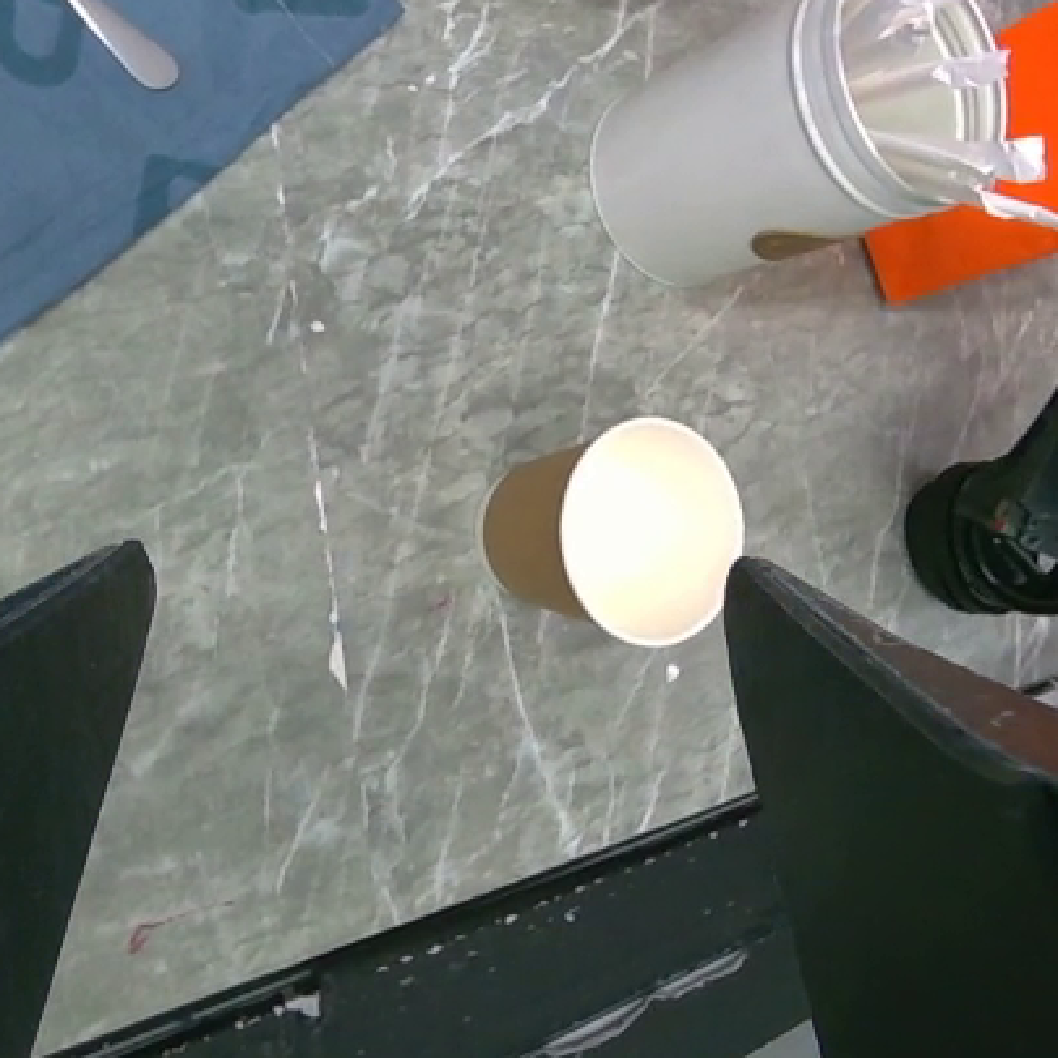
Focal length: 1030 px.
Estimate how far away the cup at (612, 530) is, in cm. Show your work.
True size ~ 8.4 cm
Edge pixels: (576, 618), (660, 419)
Apparent size = sqrt((660 - 576)**2 + (618 - 419)**2) = 216 px
Distance from the camera = focal length * true size / apparent size = 1030 * 8.4 / 216 = 40.1 cm
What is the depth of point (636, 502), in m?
0.42
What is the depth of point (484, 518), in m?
0.46
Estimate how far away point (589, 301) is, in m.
0.50
